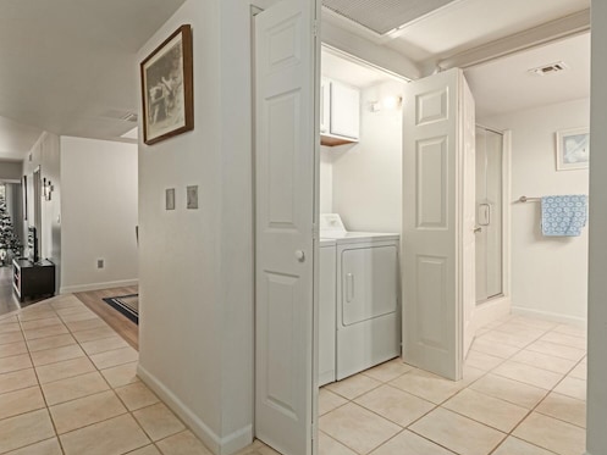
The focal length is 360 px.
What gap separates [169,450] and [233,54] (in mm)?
1865

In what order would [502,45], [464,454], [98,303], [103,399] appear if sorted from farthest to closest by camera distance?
[98,303] → [502,45] → [103,399] → [464,454]

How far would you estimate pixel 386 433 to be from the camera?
1.88 metres

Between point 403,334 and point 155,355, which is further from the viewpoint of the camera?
point 403,334

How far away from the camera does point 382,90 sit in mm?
3038

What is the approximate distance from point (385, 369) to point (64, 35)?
313 cm

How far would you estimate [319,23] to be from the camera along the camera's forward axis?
1.54m

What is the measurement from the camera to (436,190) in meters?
2.61

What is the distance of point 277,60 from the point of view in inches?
63.6

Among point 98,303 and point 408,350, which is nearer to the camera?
point 408,350

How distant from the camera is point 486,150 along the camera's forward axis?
4117mm

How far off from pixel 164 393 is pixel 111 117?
11.0 feet

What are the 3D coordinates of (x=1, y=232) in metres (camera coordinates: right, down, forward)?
(-7.29, 0.12, 8.20)

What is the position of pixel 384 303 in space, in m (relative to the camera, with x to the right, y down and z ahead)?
(0.59, 0.56, 2.79)

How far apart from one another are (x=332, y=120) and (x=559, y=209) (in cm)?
263

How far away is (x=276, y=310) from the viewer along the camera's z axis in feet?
5.57

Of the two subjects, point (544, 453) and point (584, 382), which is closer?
point (544, 453)

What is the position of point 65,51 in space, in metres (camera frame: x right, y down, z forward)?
(-1.69, -1.25, 2.42)

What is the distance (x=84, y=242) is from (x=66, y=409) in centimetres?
369

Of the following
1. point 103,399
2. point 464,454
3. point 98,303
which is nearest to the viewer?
point 464,454

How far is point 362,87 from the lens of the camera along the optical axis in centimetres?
313

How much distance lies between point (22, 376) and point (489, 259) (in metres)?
4.34

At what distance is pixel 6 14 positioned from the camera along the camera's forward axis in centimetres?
191
